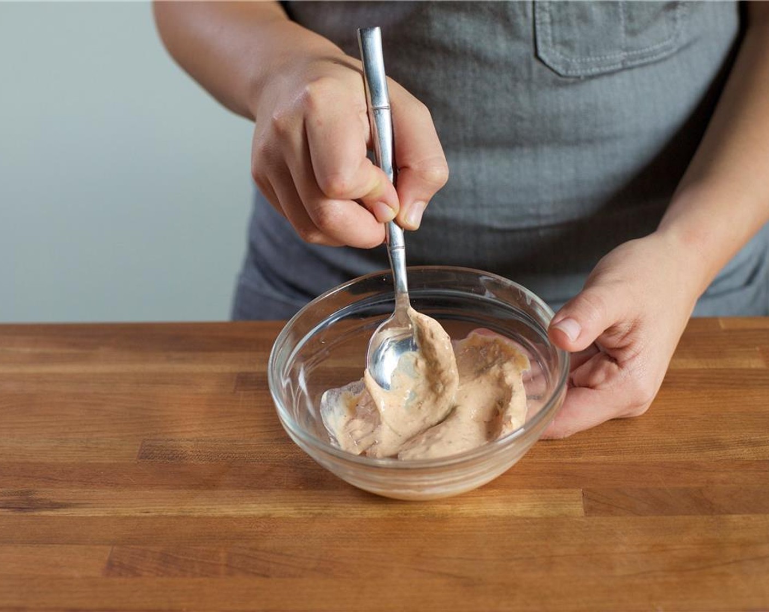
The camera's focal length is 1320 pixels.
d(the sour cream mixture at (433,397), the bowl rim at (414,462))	7 cm
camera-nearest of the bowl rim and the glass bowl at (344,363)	the bowl rim
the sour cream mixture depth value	63 cm
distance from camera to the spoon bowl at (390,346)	64 cm
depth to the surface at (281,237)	85 cm
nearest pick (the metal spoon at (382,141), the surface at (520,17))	the metal spoon at (382,141)
